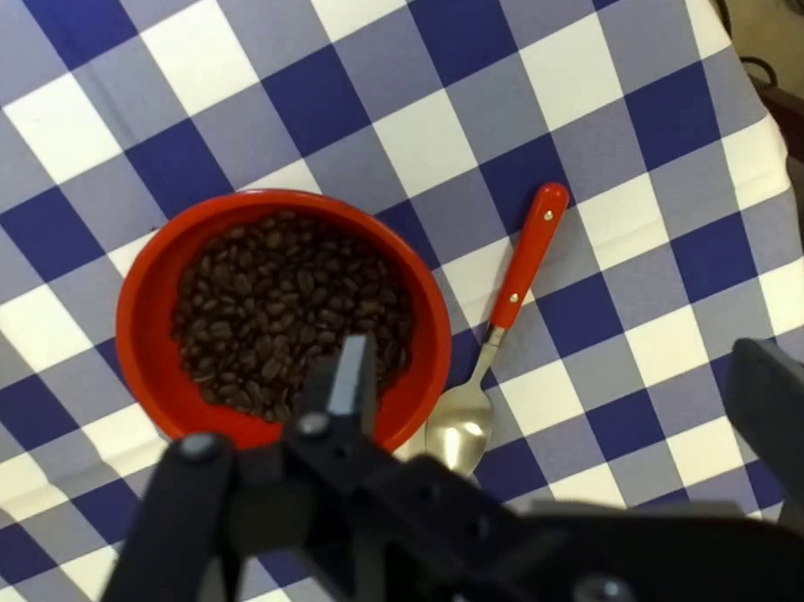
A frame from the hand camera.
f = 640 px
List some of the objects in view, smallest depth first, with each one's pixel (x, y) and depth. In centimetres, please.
- red bowl: [149, 359], 33.5 cm
- spoon with red handle: [459, 428], 39.4 cm

